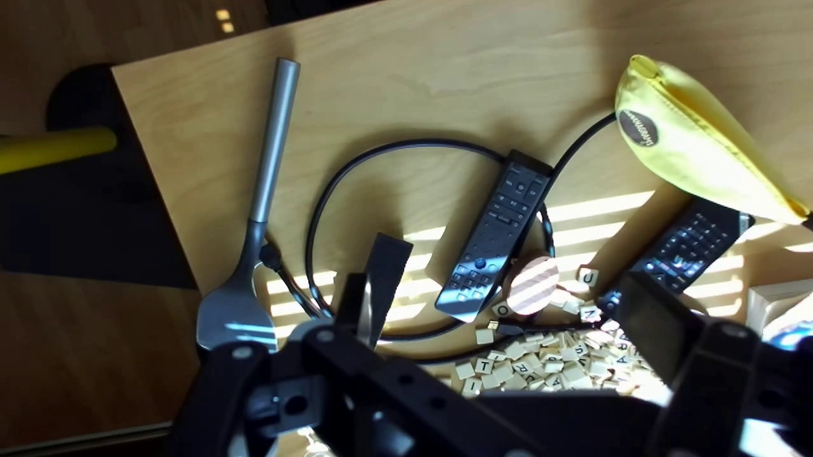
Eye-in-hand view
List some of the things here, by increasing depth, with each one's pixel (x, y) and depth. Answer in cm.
- yellow zipper pouch: [674, 125]; 39.3 cm
- black remote control: [704, 230]; 45.5 cm
- black remote control: [505, 219]; 45.8 cm
- gray spatula: [232, 311]; 49.4 cm
- yellow pole: [16, 153]; 87.7 cm

